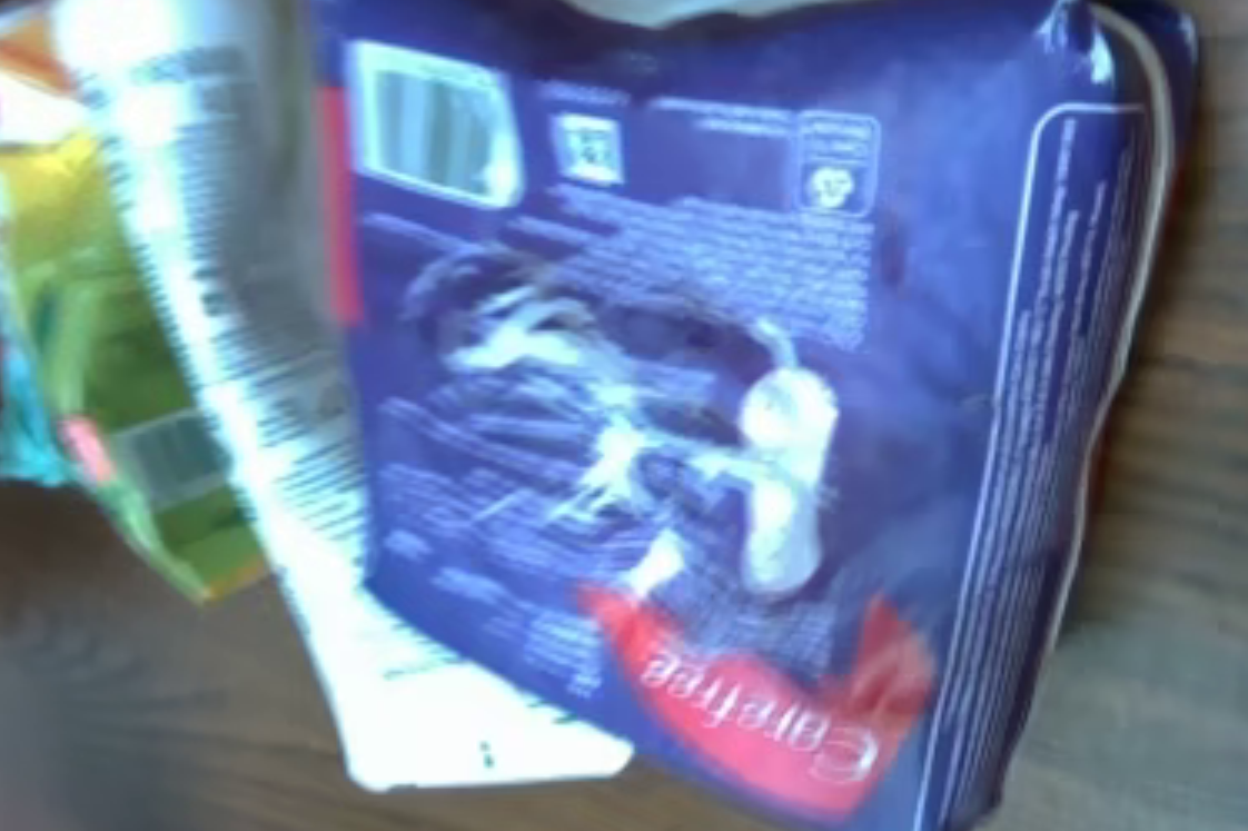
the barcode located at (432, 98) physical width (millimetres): 19
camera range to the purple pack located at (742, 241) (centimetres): 14
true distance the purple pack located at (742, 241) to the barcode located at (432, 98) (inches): 2
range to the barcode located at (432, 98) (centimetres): 15
